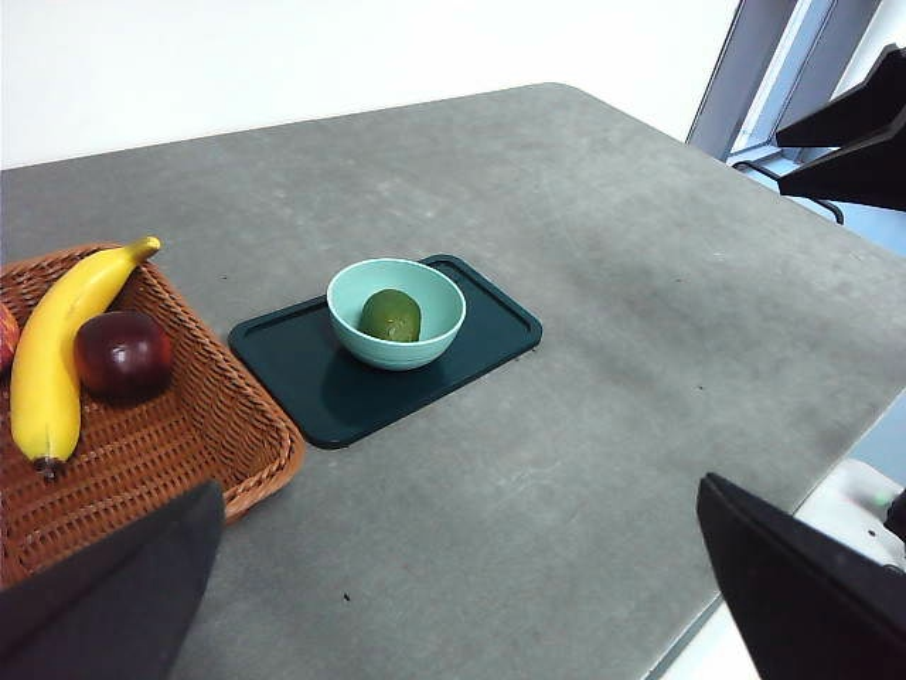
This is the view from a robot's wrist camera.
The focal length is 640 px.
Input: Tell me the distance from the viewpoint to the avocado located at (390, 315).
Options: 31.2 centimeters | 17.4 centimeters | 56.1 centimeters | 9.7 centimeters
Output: 56.1 centimeters
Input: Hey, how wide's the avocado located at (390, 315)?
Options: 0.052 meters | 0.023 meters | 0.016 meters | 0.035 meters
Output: 0.052 meters
